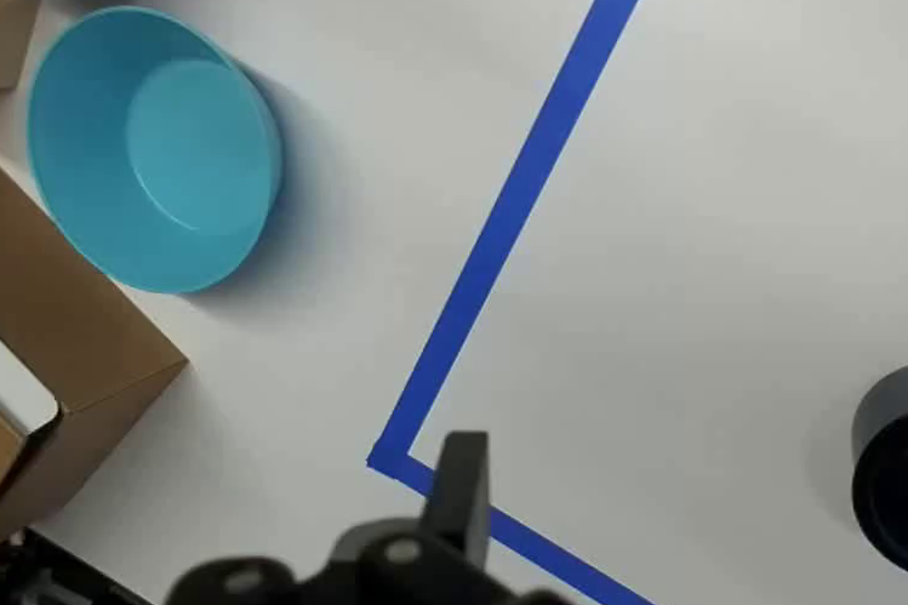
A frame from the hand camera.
Before I do anything, I need to know how wide the bowl located at (153, 132) is. Give it in millimeters.
Answer: 179 mm
